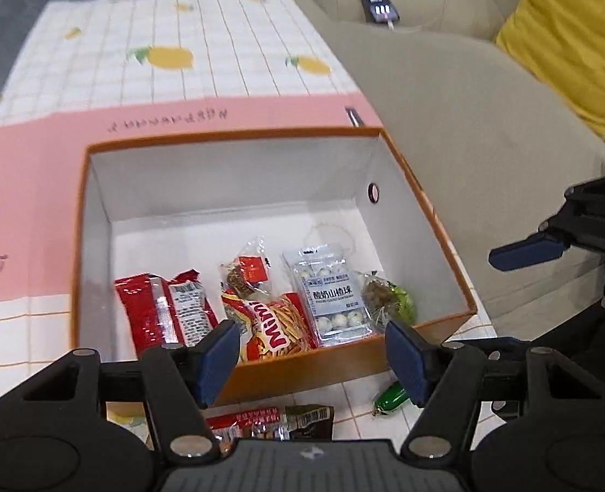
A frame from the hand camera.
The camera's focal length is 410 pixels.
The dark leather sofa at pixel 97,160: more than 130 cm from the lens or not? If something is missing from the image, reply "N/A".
N/A

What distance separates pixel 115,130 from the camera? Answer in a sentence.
The camera is 48.9 cm from pixel 115,130.

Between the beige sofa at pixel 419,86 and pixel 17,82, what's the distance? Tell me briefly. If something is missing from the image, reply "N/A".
72.4 cm

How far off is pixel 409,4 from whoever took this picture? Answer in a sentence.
It's roughly 87.5 cm from the lens.

